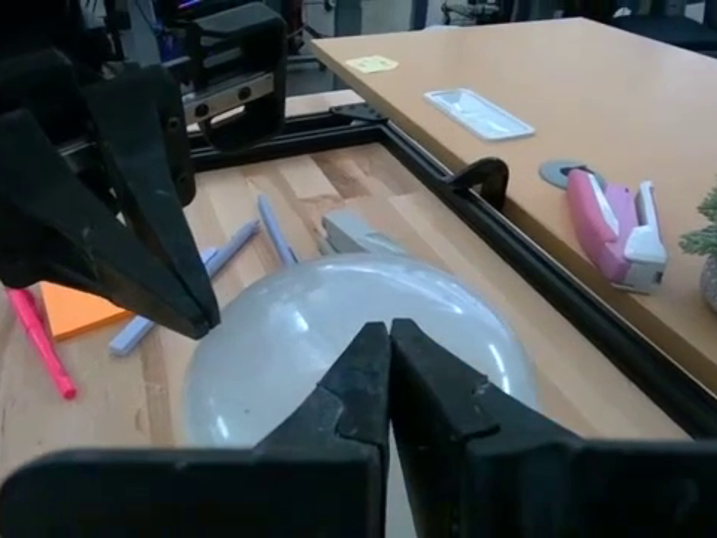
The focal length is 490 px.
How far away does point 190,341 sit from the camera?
35.2 cm

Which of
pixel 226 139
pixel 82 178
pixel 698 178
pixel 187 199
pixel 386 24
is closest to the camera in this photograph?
pixel 82 178

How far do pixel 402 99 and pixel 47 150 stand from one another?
0.674m

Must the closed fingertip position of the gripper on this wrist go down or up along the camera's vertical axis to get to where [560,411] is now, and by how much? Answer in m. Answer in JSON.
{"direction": "down", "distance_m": 0.075}

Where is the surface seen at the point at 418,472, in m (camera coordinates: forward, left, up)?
(0.079, -0.010, -0.033)

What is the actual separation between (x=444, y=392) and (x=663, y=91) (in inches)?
37.08

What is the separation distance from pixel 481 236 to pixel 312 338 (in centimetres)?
35.2

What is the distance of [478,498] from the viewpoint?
0.055 meters

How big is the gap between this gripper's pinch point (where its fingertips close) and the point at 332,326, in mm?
37

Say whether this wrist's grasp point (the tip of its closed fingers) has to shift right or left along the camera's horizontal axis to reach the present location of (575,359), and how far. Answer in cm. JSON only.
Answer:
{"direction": "right", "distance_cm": 15.1}

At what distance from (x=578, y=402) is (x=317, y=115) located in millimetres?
457

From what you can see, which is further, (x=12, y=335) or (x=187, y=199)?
(x=12, y=335)

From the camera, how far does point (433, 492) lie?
0.238ft

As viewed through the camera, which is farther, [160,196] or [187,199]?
[187,199]

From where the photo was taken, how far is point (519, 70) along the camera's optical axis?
34.40 inches

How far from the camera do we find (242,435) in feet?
0.390

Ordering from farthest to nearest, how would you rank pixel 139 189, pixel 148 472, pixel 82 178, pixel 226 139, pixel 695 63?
pixel 695 63 > pixel 226 139 > pixel 82 178 > pixel 139 189 > pixel 148 472

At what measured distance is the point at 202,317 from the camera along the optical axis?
0.126 metres

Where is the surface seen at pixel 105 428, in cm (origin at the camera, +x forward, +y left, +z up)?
(29.5, 15.8, -9.9)

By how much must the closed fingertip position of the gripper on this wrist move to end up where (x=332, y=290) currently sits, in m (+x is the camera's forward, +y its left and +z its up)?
(0.046, 0.014, 0.011)

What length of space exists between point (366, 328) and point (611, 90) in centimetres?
87.9

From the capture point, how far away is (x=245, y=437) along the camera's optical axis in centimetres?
11.9

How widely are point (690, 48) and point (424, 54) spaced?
6.128 feet

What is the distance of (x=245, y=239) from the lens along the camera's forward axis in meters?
0.447

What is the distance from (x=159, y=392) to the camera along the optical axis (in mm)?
318

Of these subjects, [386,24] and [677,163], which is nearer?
[677,163]

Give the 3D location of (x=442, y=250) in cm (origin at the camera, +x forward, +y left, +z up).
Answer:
(45.1, -7.7, 1.7)
